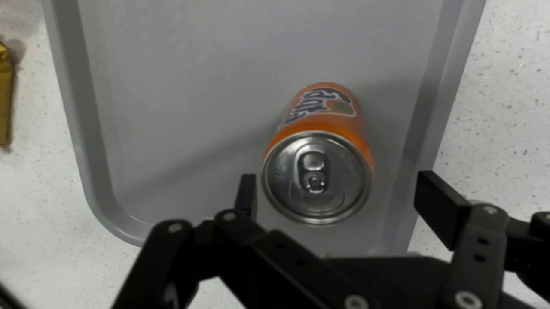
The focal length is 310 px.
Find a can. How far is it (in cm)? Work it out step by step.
Pixel: (318, 171)
Edge pixels: (276, 132), (372, 180)
Size in the image = √((372 - 276)² + (180 - 132)²) = 107 px
Actual size ≈ 5.1 cm
Distance from the camera = focal length · actual size / size in the image = 310 · 5.1 / 107 = 14.8 cm
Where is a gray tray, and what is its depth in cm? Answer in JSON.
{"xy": [184, 71], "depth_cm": 25.3}
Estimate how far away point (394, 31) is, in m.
0.213
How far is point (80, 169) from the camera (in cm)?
29.6
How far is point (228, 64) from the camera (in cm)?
24.3
